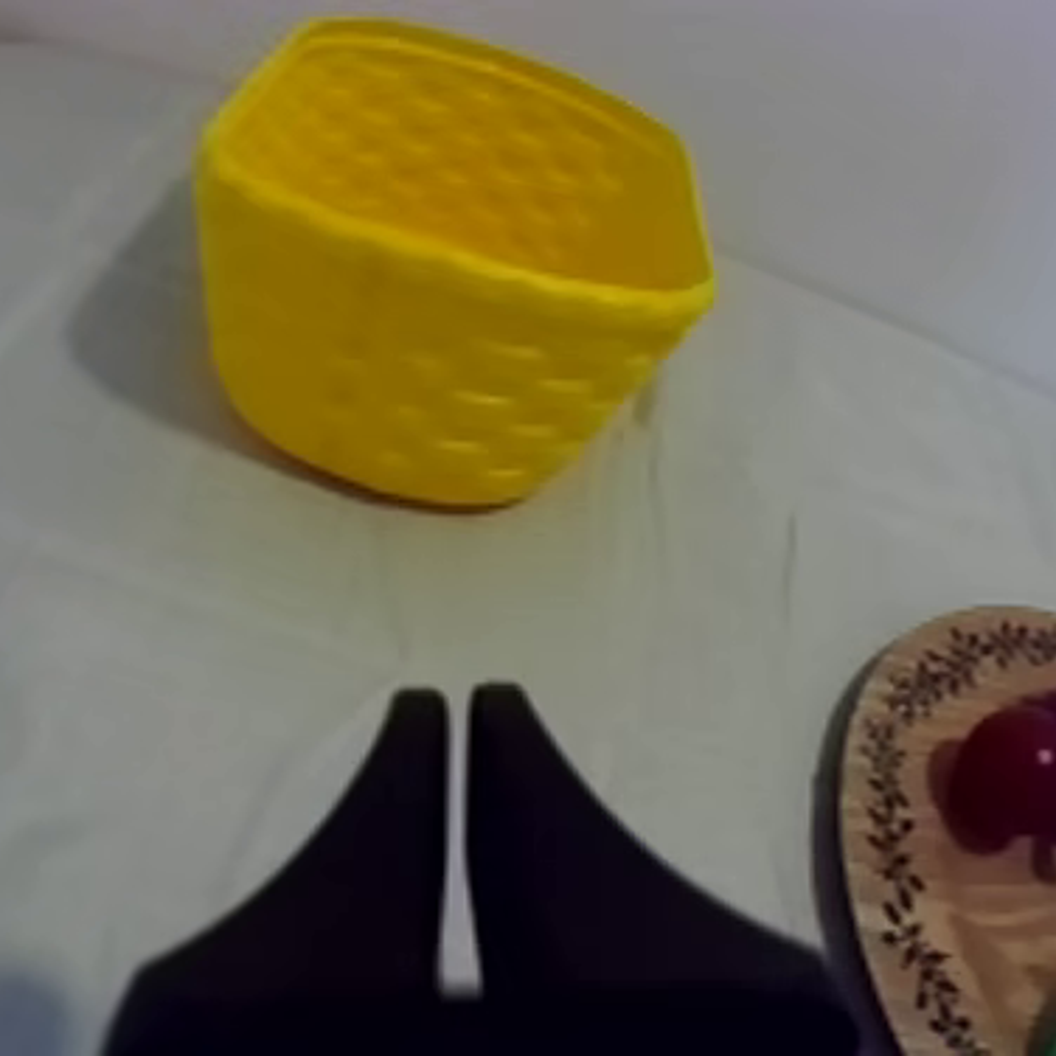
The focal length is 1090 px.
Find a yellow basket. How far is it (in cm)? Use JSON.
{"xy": [456, 307], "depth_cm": 34.3}
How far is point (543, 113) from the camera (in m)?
0.51
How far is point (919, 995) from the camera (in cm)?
30.5
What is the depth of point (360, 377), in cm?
37.2
